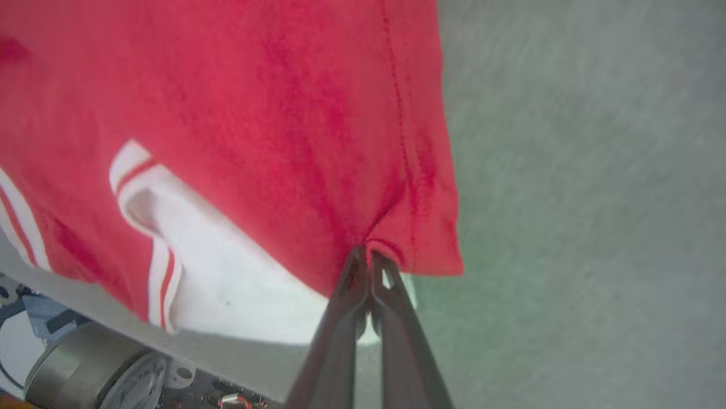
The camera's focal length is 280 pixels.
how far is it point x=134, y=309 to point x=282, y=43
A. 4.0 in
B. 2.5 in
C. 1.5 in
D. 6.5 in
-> D.
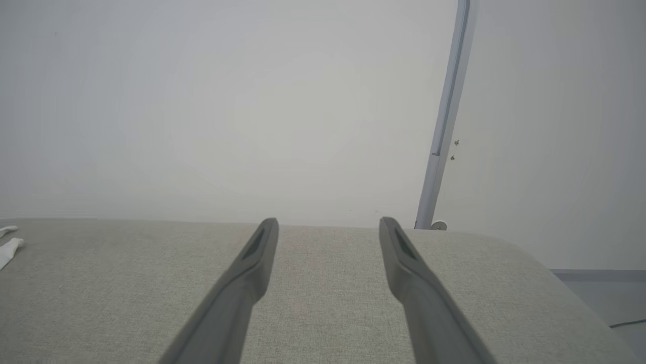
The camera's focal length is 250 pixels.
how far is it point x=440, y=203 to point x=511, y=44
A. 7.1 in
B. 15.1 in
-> B.
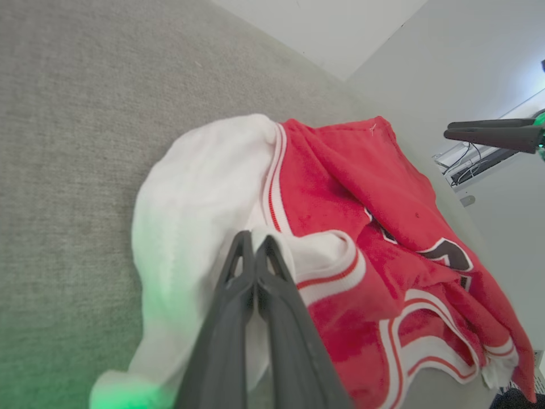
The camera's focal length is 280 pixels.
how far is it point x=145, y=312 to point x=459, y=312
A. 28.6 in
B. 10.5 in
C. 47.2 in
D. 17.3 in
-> B.
